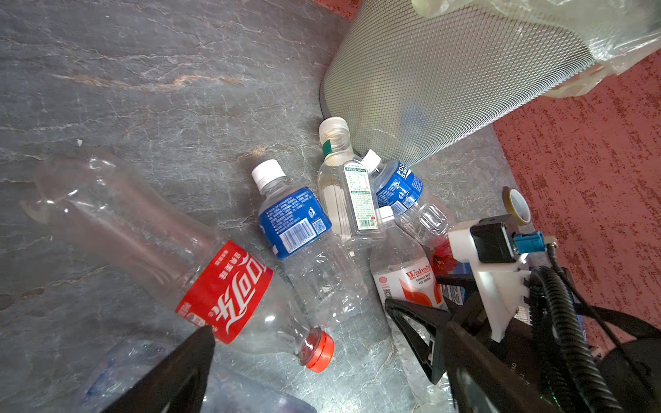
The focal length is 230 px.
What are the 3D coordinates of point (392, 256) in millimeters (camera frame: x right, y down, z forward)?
(79, 58, 285)

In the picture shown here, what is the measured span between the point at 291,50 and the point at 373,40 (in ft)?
0.568

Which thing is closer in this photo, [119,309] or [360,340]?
[119,309]

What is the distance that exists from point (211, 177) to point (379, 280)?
22.4cm

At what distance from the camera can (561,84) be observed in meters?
0.259

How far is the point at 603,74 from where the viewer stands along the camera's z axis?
0.765ft

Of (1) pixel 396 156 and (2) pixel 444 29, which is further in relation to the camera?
(1) pixel 396 156

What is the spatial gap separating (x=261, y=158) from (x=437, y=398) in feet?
1.178

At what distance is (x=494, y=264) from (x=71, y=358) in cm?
31.9

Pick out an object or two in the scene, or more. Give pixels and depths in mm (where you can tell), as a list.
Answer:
- cola bottle (222, 289): 165 mm
- blue-labelled bottle (293, 222): 214 mm
- slim clear bottle (350, 193)

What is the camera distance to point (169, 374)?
6.9cm

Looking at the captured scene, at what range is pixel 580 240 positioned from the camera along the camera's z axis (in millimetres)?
582

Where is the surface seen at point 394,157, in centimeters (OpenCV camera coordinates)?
(9.6, -6.5, 33.6)

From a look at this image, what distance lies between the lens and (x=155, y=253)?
0.162 meters

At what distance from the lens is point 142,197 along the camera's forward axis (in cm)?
17.7

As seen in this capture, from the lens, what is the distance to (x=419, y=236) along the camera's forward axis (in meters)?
0.340

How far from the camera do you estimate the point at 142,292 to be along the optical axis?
190 mm

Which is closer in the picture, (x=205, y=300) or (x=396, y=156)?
(x=205, y=300)
